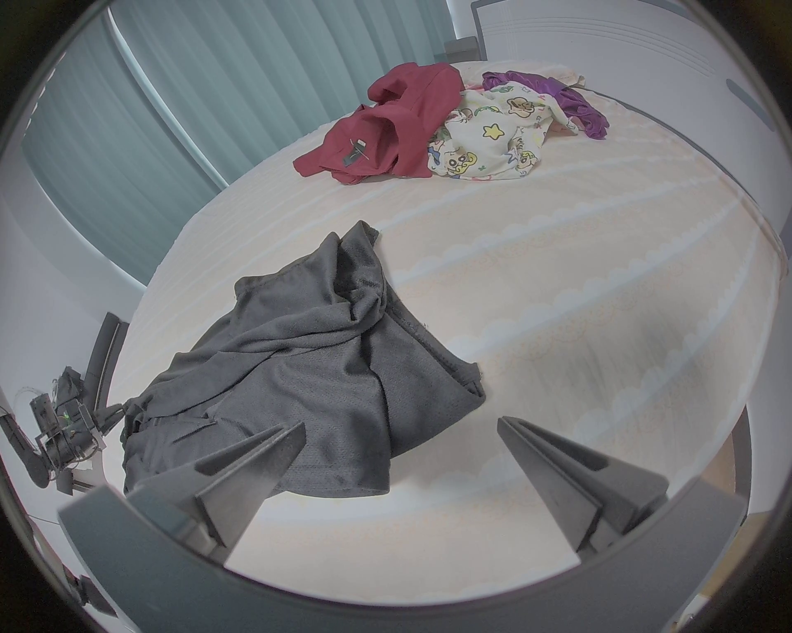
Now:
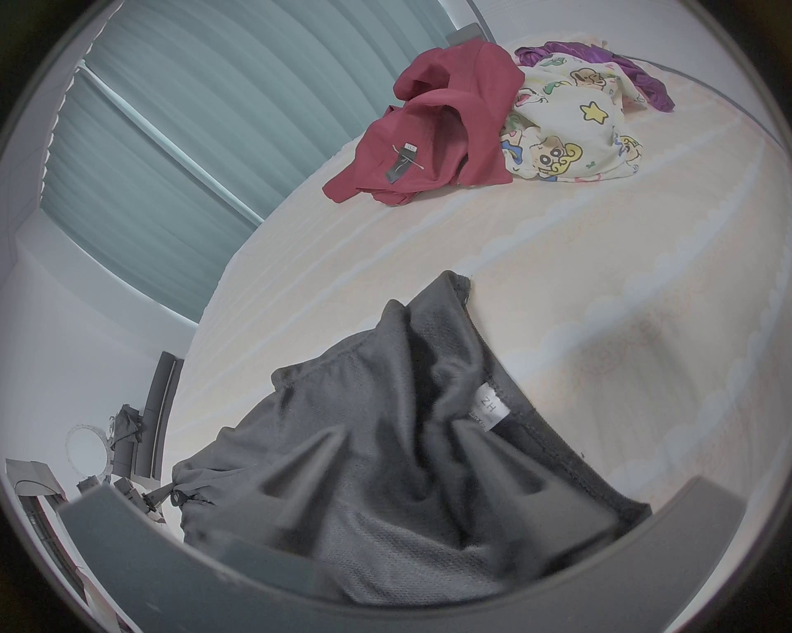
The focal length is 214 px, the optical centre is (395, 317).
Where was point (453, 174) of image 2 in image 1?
[390, 166]
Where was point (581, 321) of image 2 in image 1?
[439, 256]
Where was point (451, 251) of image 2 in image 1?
[374, 217]
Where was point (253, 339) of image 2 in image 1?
[213, 281]
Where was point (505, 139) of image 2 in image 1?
[431, 145]
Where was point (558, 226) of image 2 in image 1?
[446, 206]
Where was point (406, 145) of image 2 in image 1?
[359, 140]
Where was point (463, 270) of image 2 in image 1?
[376, 227]
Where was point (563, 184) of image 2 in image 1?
[462, 180]
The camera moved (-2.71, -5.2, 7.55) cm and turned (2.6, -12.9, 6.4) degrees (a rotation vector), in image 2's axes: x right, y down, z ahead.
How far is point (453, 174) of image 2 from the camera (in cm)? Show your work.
Same point in image 1: (390, 166)
Lens distortion: too large to triangulate
Depth ≈ 17.6 cm
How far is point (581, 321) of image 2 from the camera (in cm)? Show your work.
Same point in image 1: (439, 256)
Lens distortion: too large to triangulate
Depth ≈ 9.1 cm
